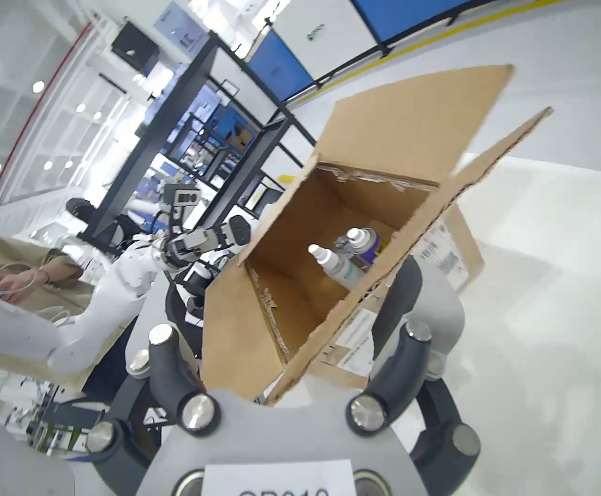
The camera sees the spot at pixel column 74, row 321 at a depth of 50.9 centimetres.
The estimated depth of the spot at pixel column 247, row 323 from the camera is 32.1 centimetres.
For the spot at pixel column 255, row 372 versus the spot at pixel column 384, row 401, the deeper object is the spot at pixel column 255, row 372.
The spot at pixel column 422, row 362 lies at roughly 7.2 centimetres from the camera.
